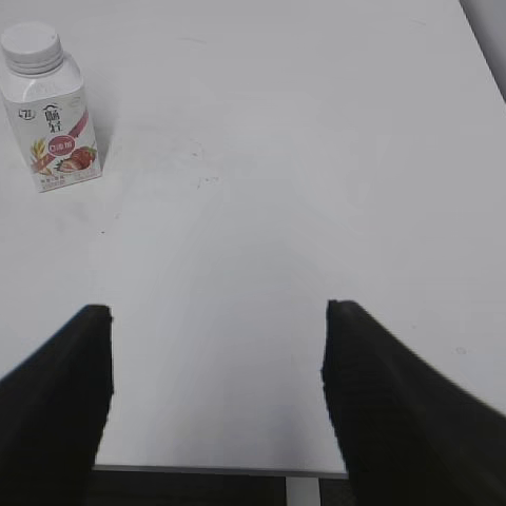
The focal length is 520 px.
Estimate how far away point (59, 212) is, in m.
0.420
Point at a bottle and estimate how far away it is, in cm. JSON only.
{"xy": [50, 131], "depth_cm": 37.8}
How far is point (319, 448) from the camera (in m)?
0.328
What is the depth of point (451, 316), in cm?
39.0
